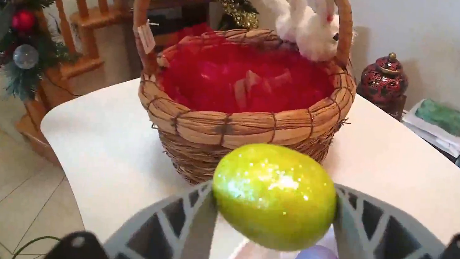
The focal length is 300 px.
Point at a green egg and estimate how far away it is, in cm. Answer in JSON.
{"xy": [274, 193], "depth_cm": 9.3}
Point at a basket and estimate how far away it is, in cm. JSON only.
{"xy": [196, 138], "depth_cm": 26.1}
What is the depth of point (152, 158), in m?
0.384
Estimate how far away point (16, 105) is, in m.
1.324
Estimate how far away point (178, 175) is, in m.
0.365
